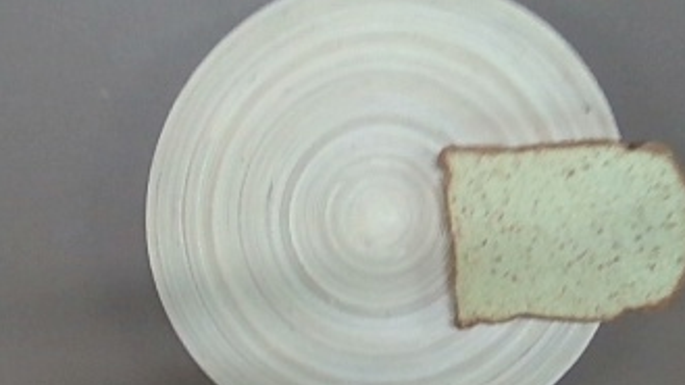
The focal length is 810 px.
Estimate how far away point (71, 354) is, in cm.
55.4
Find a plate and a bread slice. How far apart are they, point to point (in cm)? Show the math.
Plate: pixel (294, 221), depth: about 52.6 cm
Bread slice: pixel (571, 232), depth: about 48.0 cm
Difference in the image plane: about 16.4 cm
Depth difference = 52.6 - 48.0 = 4.6 cm
Total distance = sqrt(difference in the image plane^2 + depth difference^2) = sqrt(16.4^2 + 4.6^2) = 17.0 cm
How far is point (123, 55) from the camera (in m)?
0.519
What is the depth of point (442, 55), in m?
0.491
